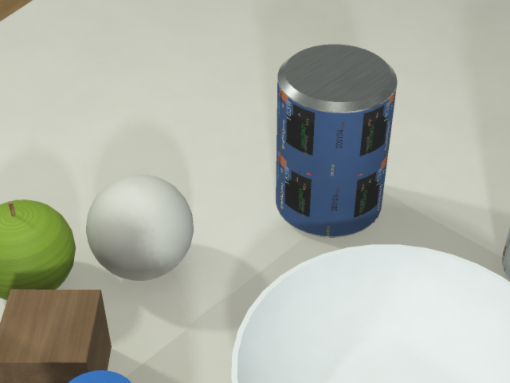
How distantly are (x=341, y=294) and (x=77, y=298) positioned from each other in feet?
0.503

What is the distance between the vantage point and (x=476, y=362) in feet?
1.538

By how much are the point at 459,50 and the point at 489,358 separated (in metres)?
0.357

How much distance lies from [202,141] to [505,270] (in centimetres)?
24.8

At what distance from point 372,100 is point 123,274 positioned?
7.22 inches

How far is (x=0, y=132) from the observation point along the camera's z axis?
0.653 metres

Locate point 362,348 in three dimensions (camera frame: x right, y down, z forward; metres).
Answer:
(0.063, 0.091, 0.482)

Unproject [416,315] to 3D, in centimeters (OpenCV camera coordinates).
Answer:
(9.6, 7.3, 49.0)

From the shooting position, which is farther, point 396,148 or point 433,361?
point 396,148

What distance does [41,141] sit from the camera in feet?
2.109

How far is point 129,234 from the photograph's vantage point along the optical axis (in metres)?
0.486

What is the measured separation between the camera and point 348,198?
1.742 feet

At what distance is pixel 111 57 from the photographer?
73.6cm

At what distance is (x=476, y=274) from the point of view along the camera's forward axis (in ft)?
1.575

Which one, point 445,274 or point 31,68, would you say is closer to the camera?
point 445,274

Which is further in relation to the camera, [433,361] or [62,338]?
[433,361]

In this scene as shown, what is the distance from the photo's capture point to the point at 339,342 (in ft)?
1.583
